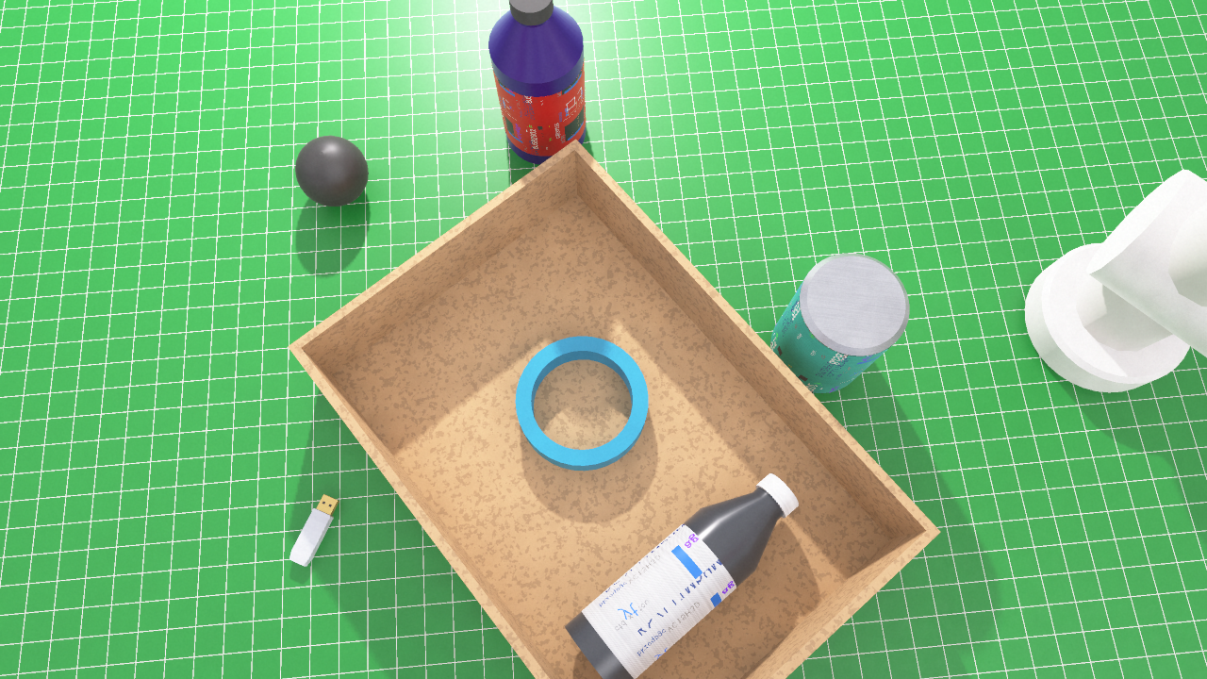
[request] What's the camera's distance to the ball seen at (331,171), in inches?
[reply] Close to 25.7 in.
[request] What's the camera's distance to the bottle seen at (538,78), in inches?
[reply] Close to 23.6 in.
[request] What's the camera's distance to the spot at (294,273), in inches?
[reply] Close to 26.9 in.
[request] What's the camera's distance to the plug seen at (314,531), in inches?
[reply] Close to 24.1 in.
